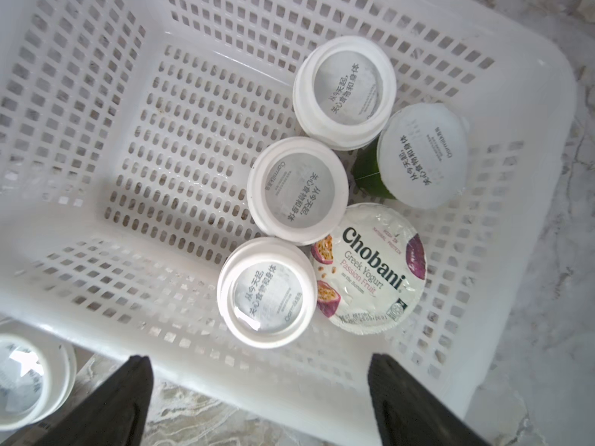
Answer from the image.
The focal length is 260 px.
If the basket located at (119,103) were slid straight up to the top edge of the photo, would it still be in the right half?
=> no
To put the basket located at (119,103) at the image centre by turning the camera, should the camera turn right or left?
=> left
